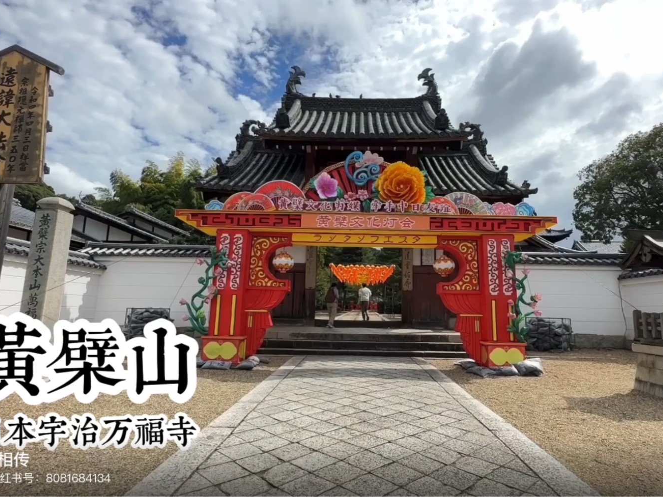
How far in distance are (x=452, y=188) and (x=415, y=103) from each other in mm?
5633

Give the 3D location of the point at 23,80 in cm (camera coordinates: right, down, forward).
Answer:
(-376, -205, 499)

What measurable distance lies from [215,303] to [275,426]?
3985 millimetres

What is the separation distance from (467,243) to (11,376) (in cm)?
709

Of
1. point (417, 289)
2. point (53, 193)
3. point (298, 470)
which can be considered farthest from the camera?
point (53, 193)

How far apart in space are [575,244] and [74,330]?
2613 cm

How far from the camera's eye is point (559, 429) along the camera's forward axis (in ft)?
13.1

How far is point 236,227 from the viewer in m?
7.68

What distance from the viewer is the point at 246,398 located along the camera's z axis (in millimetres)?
5138

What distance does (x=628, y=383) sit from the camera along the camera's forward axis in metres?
6.39

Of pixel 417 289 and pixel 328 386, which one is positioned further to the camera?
pixel 417 289

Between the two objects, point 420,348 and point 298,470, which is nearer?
point 298,470

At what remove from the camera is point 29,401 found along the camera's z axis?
13.0 ft

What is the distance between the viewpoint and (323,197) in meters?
7.76

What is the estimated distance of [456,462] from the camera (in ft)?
10.2

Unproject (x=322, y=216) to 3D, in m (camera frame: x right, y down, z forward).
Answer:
(-0.17, -0.62, 7.60)

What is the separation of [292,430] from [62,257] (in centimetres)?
404

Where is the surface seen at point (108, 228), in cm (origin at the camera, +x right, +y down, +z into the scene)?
(-1109, -102, 2013)

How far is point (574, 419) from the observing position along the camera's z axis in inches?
173

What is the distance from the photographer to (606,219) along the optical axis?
2572cm

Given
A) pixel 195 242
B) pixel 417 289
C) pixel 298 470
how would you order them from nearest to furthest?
1. pixel 298 470
2. pixel 417 289
3. pixel 195 242

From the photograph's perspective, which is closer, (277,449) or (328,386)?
(277,449)

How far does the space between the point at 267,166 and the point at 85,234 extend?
11.8m
